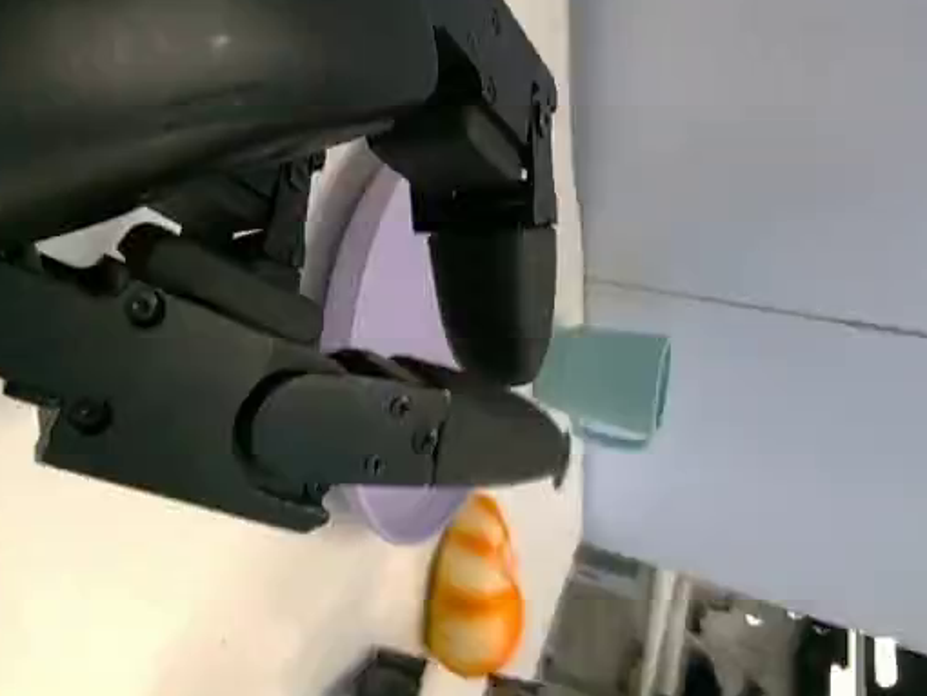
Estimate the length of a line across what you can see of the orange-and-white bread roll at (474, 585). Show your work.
Actual span ~ 5.5 cm
Endpoints: (431, 585), (518, 585)
Span in pixels = 518 - 431 = 87 px
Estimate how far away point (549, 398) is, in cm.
56.9
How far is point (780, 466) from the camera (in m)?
0.678
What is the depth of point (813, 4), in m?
0.491
